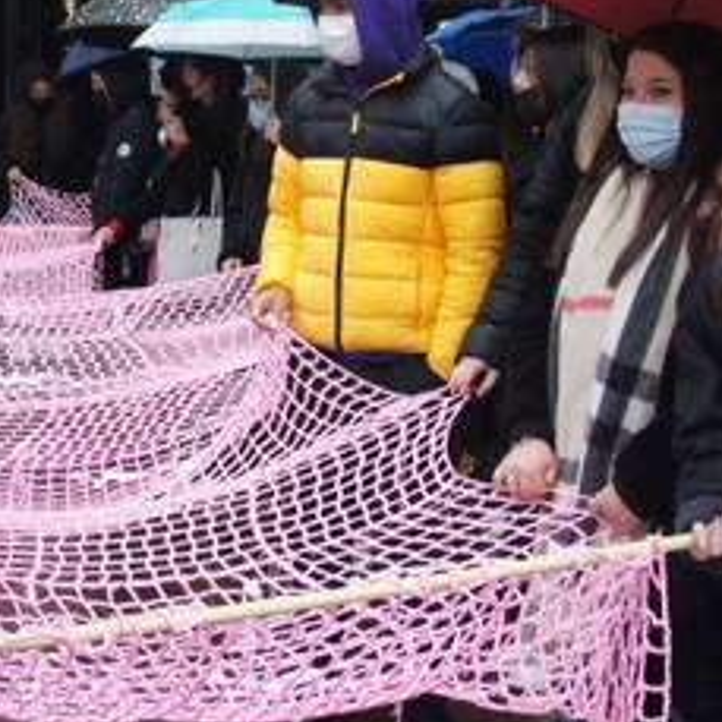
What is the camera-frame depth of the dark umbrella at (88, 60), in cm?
948.4
